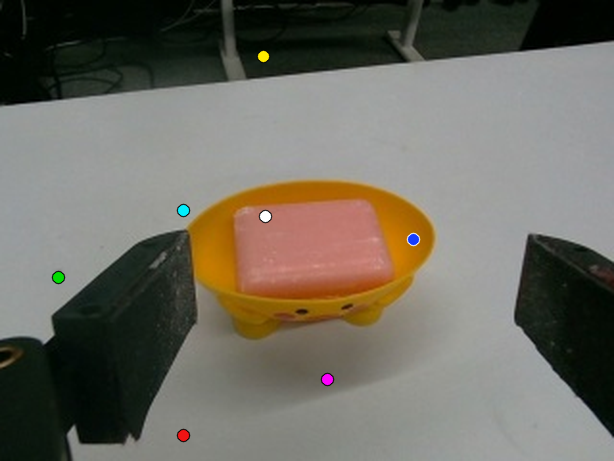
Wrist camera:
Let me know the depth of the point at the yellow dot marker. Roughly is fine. Close to 177 cm.
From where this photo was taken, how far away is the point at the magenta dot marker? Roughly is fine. About 22 cm from the camera.
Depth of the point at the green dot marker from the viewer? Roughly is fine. Around 25 cm.
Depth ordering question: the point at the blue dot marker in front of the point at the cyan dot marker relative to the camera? Yes
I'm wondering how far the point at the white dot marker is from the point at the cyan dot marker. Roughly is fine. It's about 10 cm.
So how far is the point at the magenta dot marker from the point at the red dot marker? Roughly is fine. 8 cm or so.
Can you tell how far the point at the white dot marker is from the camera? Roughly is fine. Its depth is about 22 cm.
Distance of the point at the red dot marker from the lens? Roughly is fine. Maybe 20 cm.
